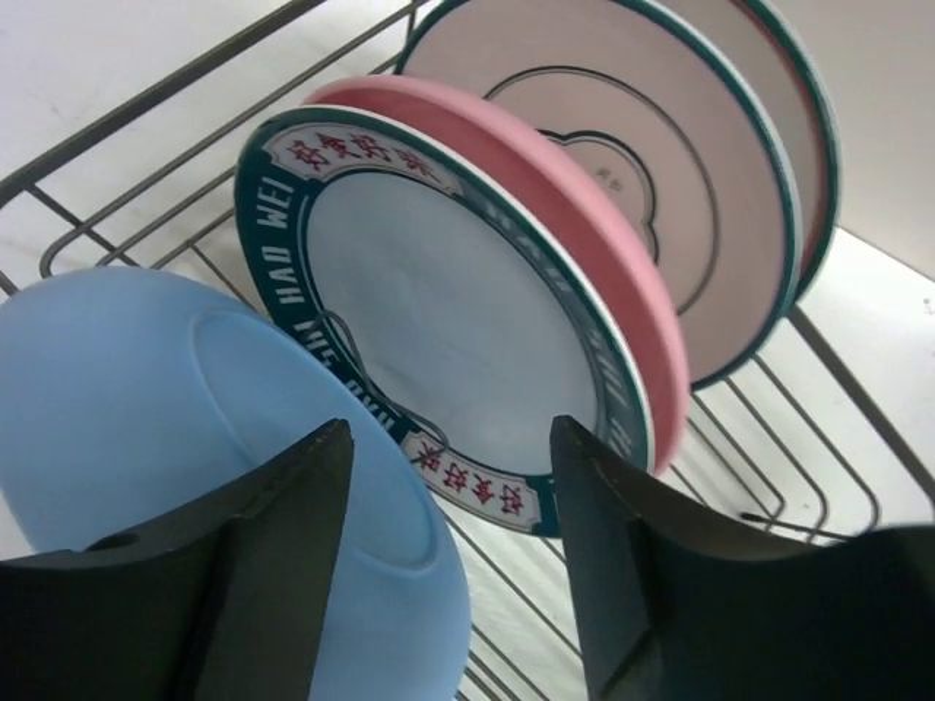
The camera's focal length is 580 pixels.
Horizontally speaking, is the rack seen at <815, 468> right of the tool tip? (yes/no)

yes

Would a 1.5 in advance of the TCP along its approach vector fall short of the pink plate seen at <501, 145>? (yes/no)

yes

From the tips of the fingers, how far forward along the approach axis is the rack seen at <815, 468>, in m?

0.125 m

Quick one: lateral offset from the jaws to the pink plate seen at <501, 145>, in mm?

right 14 mm

